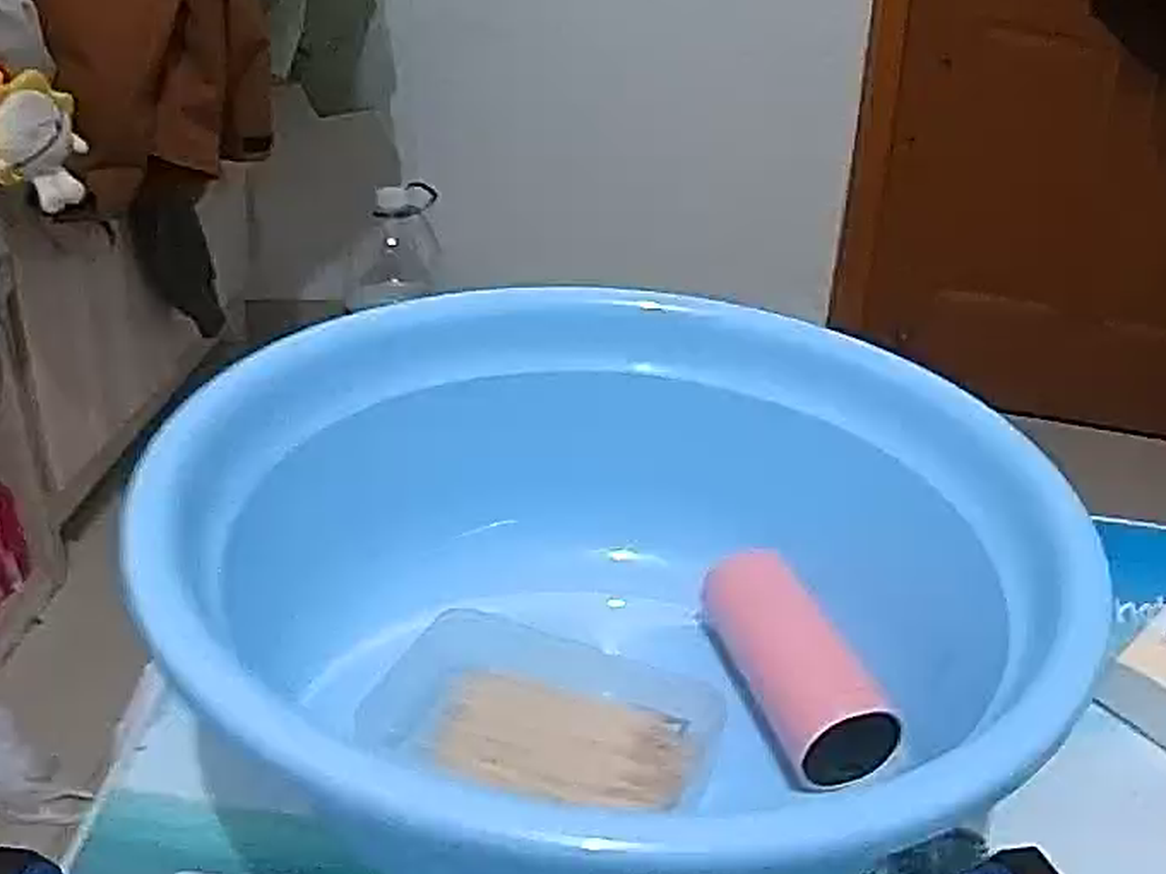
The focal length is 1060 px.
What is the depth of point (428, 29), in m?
1.484
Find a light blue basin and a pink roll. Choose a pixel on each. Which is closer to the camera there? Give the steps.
Light blue basin: at (550, 460), depth: about 37.1 cm
Pink roll: at (817, 700), depth: about 29.5 cm
Depths: 29.5 < 37.1
Closer: pink roll
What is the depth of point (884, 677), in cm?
31.3
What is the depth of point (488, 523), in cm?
36.8
